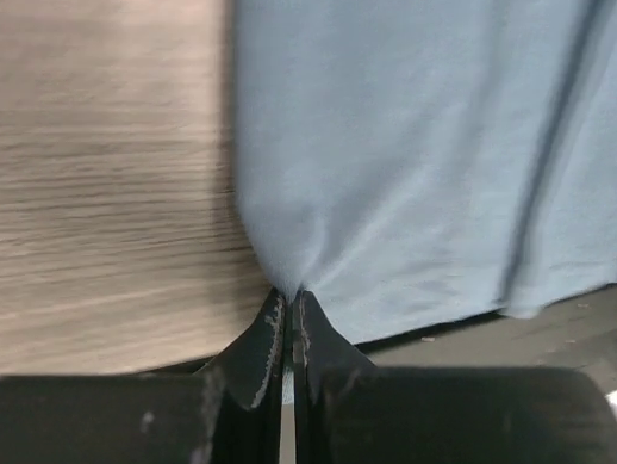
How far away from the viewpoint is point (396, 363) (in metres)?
0.207

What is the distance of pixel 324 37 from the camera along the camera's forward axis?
13.0 centimetres

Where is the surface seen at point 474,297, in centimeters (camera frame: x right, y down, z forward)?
(7.4, 2.9, 20.9)

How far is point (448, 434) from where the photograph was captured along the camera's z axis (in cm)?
3.1

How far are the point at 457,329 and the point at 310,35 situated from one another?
151 mm

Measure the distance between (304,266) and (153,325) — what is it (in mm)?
51

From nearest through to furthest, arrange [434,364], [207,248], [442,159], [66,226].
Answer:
[66,226] → [207,248] → [442,159] → [434,364]

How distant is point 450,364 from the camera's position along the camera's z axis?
0.746 feet

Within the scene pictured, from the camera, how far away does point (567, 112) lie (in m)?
0.188

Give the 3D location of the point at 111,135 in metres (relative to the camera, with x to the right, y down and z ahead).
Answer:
(-0.049, -0.024, 0.115)

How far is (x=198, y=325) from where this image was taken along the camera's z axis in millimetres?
150

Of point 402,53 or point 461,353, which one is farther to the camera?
point 461,353

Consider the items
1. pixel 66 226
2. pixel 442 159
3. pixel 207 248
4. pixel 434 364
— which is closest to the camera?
pixel 66 226

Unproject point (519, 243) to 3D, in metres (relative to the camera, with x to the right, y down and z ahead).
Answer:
(0.094, 0.005, 0.209)

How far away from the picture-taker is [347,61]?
136mm

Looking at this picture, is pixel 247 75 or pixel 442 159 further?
pixel 442 159

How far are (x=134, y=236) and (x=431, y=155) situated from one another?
0.102m

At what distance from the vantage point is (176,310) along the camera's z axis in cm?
14.4

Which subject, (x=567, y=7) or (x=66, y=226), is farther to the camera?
(x=567, y=7)

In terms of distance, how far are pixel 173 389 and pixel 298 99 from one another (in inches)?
4.41

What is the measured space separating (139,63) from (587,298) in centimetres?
26.8

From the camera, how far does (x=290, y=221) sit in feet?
0.482
